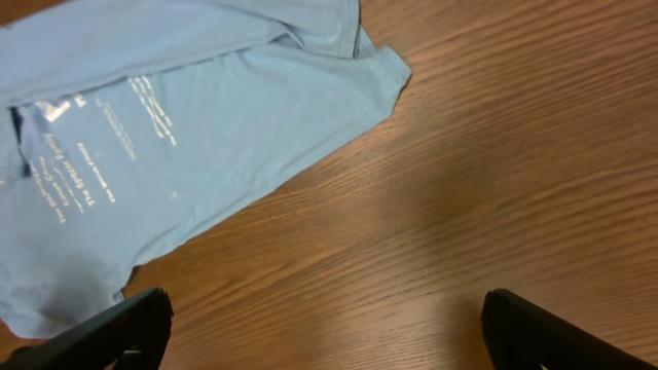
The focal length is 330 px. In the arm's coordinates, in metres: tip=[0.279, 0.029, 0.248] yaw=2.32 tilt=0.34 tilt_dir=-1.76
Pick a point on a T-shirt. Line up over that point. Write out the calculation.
T-shirt: at (181, 98)
Going straight down, the gripper lands at: (379, 181)
Gap right in the image ≈ -0.226 m
Gap up in the image ≈ 0.087 m
Image right, in the arm's axes = (cos(yaw), sin(yaw)) = (cos(2.32), sin(2.32)) = (-0.681, 0.732)
Image up, in the arm's axes = (-sin(yaw), cos(yaw)) = (-0.732, -0.681)
Move = gap right × image right + gap up × image up = -0.226 × (-0.681, 0.732) + 0.087 × (-0.732, -0.681) = (0.090, -0.225) m
New position = tip + move = (0.279, 0.029) + (0.090, -0.225) = (0.369, -0.196) m
Length of the move = √(0.090² + (-0.225)²) = 0.242 m
Already lined up (within 0.02 m)? 0.242 ≥ 0.02, so no
